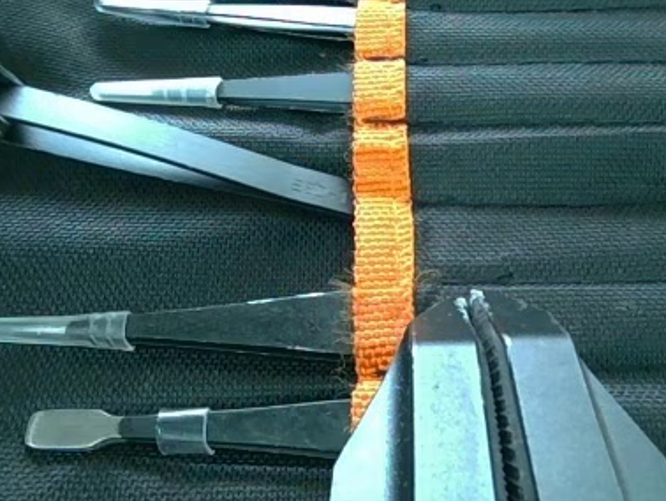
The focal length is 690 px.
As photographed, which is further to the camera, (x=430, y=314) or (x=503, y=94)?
(x=503, y=94)

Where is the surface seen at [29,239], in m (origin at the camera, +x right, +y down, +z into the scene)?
(-0.056, -0.002, 0.134)

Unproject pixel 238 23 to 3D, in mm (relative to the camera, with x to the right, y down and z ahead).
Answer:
(-21, -51, 160)

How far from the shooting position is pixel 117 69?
0.519ft

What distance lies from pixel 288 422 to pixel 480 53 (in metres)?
0.09

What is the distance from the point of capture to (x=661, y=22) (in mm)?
150

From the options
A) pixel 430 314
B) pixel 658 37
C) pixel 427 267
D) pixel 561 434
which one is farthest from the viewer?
pixel 658 37

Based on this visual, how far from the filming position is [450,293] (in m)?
0.12

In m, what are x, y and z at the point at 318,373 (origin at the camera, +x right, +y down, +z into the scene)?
(-0.002, 0.020, 0.114)

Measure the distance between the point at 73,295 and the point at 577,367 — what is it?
9.1cm

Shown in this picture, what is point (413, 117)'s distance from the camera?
0.14 m

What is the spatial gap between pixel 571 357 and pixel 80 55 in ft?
0.43

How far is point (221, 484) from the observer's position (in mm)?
108

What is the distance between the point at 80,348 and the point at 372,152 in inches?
2.45

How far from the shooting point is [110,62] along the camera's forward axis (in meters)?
0.16

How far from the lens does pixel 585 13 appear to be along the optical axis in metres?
0.16

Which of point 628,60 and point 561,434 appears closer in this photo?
point 561,434

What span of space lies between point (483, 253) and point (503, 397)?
5.6cm

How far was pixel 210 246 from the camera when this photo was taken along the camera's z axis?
0.13m

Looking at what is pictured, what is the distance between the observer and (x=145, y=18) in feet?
0.54

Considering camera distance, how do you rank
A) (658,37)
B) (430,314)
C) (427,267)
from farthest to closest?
1. (658,37)
2. (427,267)
3. (430,314)

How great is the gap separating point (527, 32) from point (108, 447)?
0.12 meters
